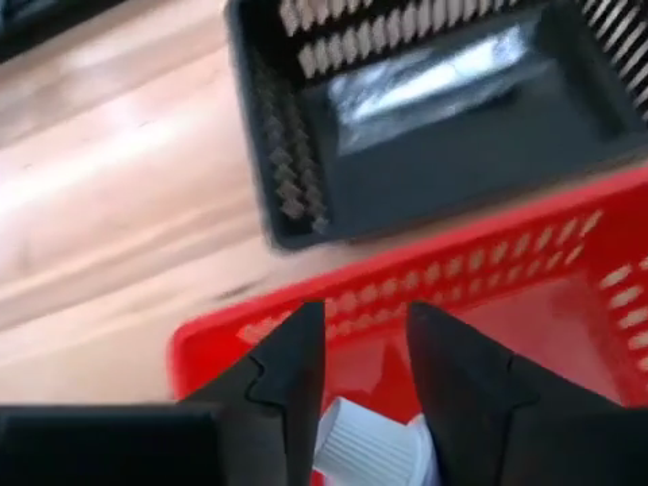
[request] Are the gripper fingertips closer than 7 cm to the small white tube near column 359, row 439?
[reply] Yes
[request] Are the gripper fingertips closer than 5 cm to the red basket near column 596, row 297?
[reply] No
